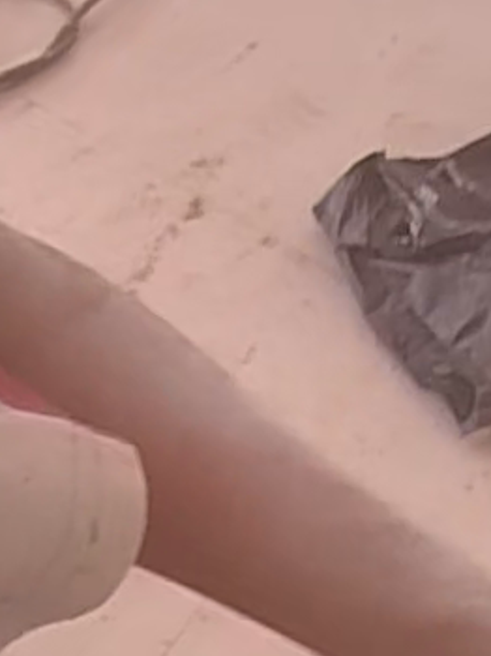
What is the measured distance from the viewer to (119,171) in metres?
0.854

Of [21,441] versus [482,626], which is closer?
[21,441]

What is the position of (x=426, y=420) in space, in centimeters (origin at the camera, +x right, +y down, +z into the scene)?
(11.1, 5.7, 72.1)

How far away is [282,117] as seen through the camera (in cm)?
87.4

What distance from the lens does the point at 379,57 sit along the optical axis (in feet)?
3.057

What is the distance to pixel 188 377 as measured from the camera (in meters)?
0.358

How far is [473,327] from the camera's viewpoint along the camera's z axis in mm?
715

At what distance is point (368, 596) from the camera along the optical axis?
0.335 meters

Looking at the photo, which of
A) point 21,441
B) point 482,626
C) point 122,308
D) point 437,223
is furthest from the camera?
point 437,223

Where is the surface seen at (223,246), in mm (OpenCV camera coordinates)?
(-16, -58, 814)

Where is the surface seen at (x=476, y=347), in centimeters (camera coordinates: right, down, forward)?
(14.1, 1.2, 71.5)

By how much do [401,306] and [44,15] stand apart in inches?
15.81

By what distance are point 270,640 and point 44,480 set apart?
1.365 ft

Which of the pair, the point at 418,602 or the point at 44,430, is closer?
the point at 44,430

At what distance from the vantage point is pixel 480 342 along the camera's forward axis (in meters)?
0.714

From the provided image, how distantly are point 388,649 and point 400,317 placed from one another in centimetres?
42.8

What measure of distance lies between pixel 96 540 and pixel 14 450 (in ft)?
0.090

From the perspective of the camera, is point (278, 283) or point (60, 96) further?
point (60, 96)

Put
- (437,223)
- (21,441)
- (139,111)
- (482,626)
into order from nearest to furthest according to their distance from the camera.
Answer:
(21,441) → (482,626) → (437,223) → (139,111)

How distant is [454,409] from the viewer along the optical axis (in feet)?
2.350

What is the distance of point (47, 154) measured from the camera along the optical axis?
2.822ft

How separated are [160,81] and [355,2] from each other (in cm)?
17.7

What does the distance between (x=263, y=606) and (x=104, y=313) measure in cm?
10.4
